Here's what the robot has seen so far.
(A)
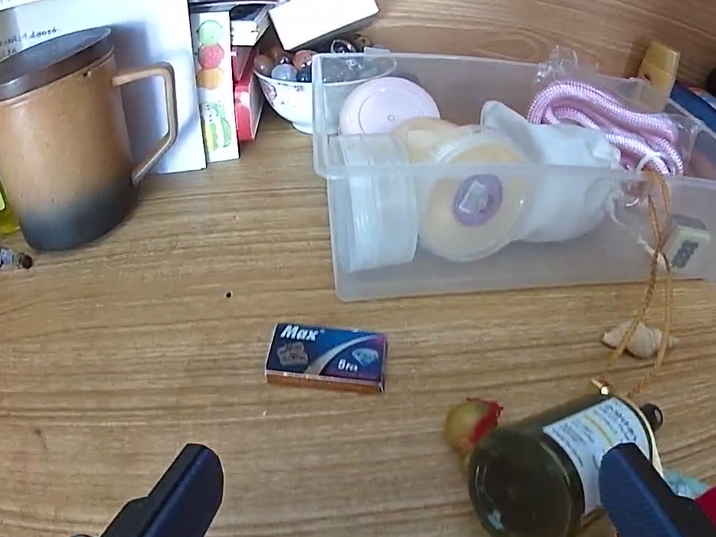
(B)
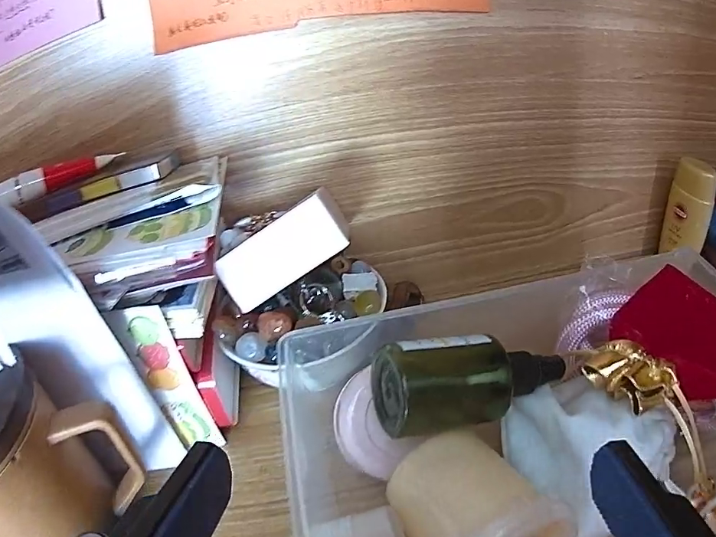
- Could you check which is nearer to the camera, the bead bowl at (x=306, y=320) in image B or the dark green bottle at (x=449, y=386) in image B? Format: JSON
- {"answer": "dark green bottle"}
